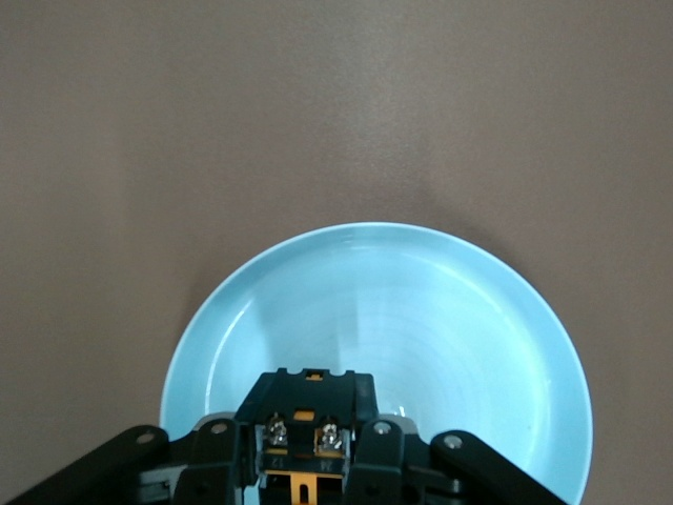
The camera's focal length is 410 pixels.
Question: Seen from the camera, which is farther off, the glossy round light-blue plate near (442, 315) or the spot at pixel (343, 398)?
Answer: The glossy round light-blue plate near (442, 315).

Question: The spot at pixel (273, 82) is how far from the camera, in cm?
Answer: ~18.5 centimeters.

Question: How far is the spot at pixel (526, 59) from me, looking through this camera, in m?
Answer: ~0.182 meters.

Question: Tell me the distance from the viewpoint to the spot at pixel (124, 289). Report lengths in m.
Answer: ~0.195 meters.

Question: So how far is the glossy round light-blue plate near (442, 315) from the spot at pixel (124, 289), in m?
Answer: ~0.151 meters.

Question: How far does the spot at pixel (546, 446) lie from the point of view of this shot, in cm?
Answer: ~18.5 centimeters.

